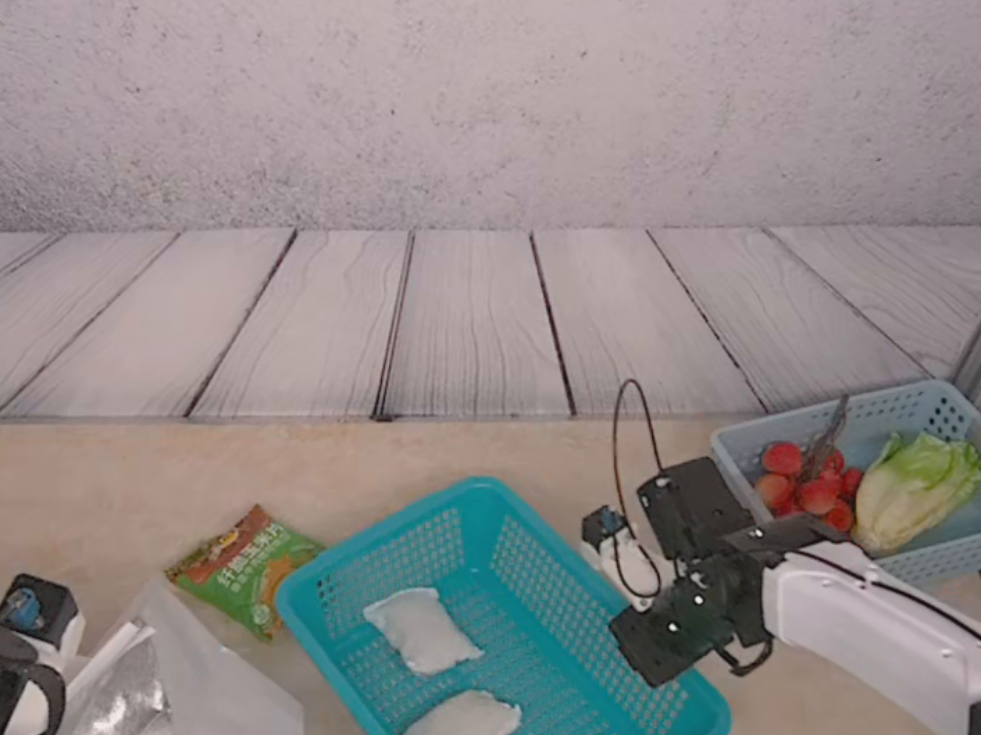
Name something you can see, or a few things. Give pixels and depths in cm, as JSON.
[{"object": "green lettuce head", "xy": [916, 482], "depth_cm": 108.6}]
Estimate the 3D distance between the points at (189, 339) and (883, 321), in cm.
77.8
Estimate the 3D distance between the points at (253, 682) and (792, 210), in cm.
71.1
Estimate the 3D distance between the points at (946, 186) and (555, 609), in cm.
57.5
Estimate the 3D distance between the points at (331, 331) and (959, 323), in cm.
70.3
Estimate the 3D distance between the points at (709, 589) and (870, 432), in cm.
58.7
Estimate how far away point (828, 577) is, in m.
0.635
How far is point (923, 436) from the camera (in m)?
1.151
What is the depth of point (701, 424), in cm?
123.9
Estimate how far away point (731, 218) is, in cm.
107.0
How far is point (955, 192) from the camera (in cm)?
105.0
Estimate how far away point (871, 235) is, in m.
1.089
